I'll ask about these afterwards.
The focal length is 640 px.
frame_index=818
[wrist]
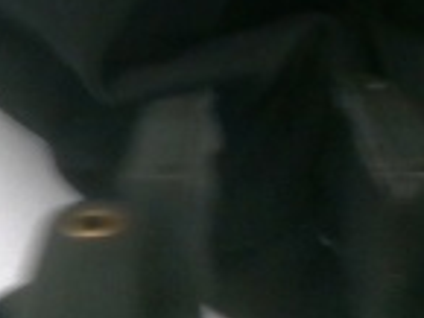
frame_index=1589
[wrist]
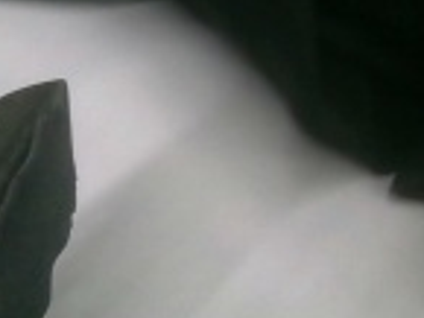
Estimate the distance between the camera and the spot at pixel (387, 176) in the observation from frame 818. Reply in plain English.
Looking through the camera, the spot at pixel (387, 176) in the observation from frame 818 is about 8.2 cm away.
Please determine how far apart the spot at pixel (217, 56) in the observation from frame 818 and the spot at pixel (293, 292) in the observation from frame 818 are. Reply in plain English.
Straight-line distance, the spot at pixel (217, 56) in the observation from frame 818 to the spot at pixel (293, 292) in the observation from frame 818: 4.8 cm.
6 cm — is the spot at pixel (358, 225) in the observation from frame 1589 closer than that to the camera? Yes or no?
no
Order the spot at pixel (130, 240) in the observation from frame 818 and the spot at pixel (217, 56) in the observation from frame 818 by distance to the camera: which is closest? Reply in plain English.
Depth-wise, of the spot at pixel (130, 240) in the observation from frame 818 and the spot at pixel (217, 56) in the observation from frame 818, the nearer is the spot at pixel (130, 240) in the observation from frame 818.
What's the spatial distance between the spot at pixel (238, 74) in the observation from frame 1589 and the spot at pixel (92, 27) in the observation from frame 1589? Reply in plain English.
In the real scene, the spot at pixel (238, 74) in the observation from frame 1589 and the spot at pixel (92, 27) in the observation from frame 1589 are separated by 3.8 cm, point to point.
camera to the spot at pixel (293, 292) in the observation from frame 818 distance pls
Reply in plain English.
From the look of it, the spot at pixel (293, 292) in the observation from frame 818 is 12.6 cm from the camera.
